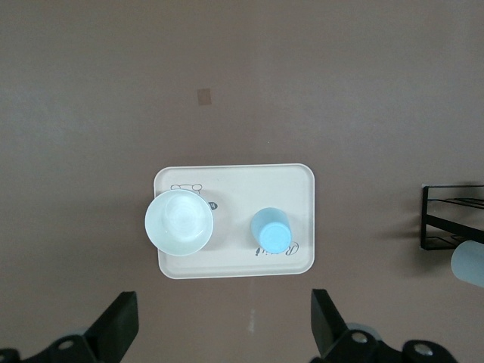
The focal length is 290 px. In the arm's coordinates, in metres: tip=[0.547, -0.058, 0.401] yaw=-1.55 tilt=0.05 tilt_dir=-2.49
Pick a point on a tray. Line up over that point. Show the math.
Tray: pixel (237, 190)
Where the gripper would land: (233, 190)
Error right in the image ~ 0.009 m
Error up in the image ~ -0.001 m
Image right, in the arm's axes = (cos(yaw), sin(yaw)) = (cos(-1.55), sin(-1.55)) = (0.021, -1.000)
Image up, in the arm's axes = (-sin(yaw), cos(yaw)) = (1.000, 0.021)
Move = error right * image right + error up * image up = 0.009 * (0.021, -1.000) + (-0.001) * (1.000, 0.021) = (-0.001, -0.009) m
Goal = tip + move = (0.547, -0.058) + (-0.001, -0.009) = (0.546, -0.067) m
Length of the move = sqrt((-0.001)**2 + (-0.009)**2) = 0.009 m
Lined up before the move (within 0.02 m)? 0.009 < 0.02, so yes
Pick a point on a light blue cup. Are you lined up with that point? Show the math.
Light blue cup: pixel (269, 224)
Where the gripper would land: (233, 190)
Error right in the image ~ 0.060 m
Error up in the image ~ -0.046 m
Image right, in the arm's axes = (cos(yaw), sin(yaw)) = (cos(-1.55), sin(-1.55)) = (0.021, -1.000)
Image up, in the arm's axes = (-sin(yaw), cos(yaw)) = (1.000, 0.021)
Move = error right * image right + error up * image up = 0.060 * (0.021, -1.000) + (-0.046) * (1.000, 0.021) = (-0.045, -0.061) m
Goal = tip + move = (0.547, -0.058) + (-0.045, -0.061) = (0.502, -0.119) m
Length of the move = sqrt((-0.045)**2 + (-0.061)**2) = 0.076 m
Lined up (within 0.02 m)? 0.076 >= 0.02, so no
